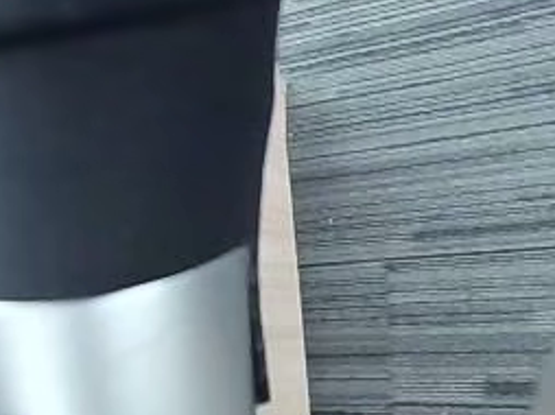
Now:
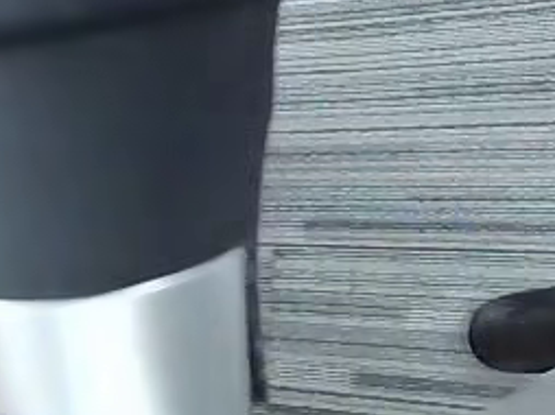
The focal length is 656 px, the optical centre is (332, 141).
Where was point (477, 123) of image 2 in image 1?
out of view
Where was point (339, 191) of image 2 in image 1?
[445, 199]
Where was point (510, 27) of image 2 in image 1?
out of view
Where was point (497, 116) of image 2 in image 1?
out of view
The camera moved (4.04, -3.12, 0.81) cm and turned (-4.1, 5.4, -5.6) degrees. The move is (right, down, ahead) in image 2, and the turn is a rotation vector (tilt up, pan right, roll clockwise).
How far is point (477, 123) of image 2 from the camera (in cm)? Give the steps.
Match in image 1: out of view, so can't triangulate
Depth by eye: about 63.1 cm
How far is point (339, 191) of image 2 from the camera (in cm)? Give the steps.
Match in image 1: (445, 199)
Lens distortion: small
With the camera's turn undone = (445, 199) rotated by (4.1, -5.4, 5.6) degrees = (378, 159)
Disparity in x = 378 - 339 = 39 px
Pixels from centre = 378 - 332 = 46 px
Depth = (focal length * move right - pixels from centre * move ahead) / disparity = (656 * 4.04 - 46 * 0.81) / 39 = (2650.24 - 37.26) / 39 = 2612.98 / 39 = 67.0 cm
